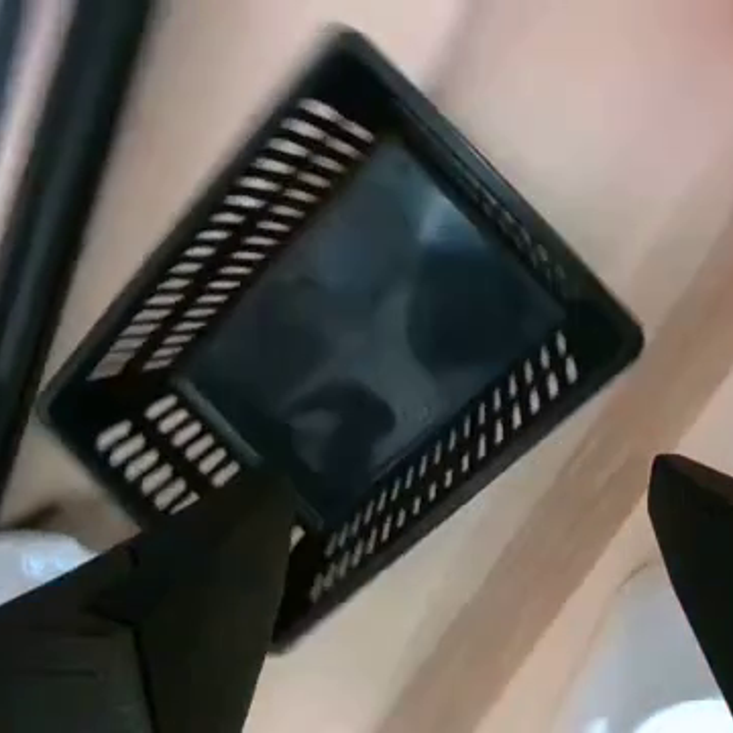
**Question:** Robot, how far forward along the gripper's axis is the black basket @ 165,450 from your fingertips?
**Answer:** 118 mm.

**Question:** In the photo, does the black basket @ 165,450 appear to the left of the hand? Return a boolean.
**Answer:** True

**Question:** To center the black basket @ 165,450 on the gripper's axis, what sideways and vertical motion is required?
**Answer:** 99 mm left and 53 mm down.

